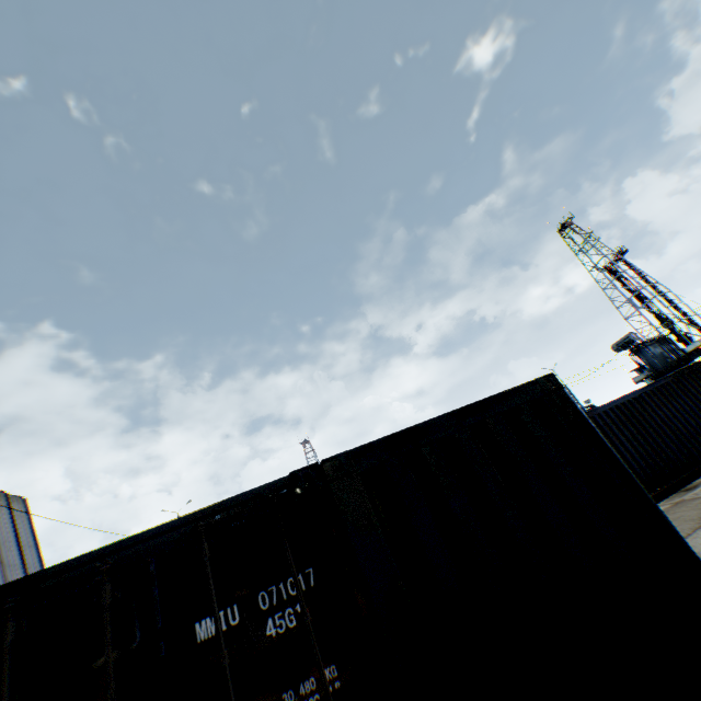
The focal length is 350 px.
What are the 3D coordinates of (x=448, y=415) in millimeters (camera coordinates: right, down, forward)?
(917, 609, 3277)

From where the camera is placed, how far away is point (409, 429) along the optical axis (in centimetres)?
315

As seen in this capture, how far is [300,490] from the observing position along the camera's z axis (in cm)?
274

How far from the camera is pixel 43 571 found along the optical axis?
234 centimetres

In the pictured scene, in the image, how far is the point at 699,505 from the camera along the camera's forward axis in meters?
8.31

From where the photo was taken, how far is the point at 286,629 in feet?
7.64

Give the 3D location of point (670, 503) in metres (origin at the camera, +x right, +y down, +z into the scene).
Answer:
(8.74, 4.17, 9.56)

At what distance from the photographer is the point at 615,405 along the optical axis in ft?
39.1

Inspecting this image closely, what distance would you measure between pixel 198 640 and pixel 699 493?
12.5 meters

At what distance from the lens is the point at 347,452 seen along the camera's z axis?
116 inches

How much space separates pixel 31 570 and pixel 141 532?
2151cm

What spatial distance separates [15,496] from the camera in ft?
60.0

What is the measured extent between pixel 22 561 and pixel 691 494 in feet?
85.5

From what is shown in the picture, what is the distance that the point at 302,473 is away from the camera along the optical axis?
2.81 m

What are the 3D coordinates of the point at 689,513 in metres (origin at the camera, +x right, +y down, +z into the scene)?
(7.85, 3.77, 8.12)

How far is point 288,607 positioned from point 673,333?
73.6 metres

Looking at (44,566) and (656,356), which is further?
(656,356)

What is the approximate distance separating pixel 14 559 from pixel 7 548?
62cm

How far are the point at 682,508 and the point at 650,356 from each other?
22.0m
